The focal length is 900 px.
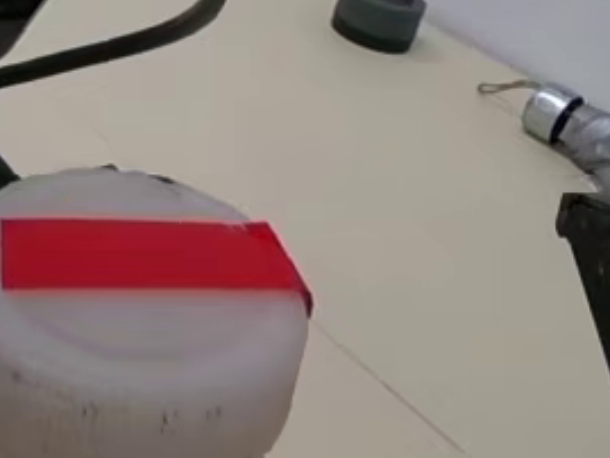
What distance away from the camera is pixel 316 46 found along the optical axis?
2.126 feet

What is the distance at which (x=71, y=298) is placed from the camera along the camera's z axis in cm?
9.3

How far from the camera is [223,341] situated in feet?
0.314

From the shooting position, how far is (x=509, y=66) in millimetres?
726

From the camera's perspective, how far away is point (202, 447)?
0.093 metres

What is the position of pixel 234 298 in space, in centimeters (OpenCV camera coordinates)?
(-0.8, 0.8, 10.1)

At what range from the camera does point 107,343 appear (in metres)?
0.090

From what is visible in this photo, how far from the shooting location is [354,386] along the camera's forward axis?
0.364m

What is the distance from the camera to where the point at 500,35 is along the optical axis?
73.0cm

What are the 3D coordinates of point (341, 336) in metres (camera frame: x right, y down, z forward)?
(0.014, 0.045, 0.387)

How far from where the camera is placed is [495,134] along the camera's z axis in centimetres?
61.6

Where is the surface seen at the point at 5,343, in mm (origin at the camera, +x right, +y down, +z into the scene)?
(-30, 12, 87)

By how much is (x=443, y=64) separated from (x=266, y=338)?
61.9 cm
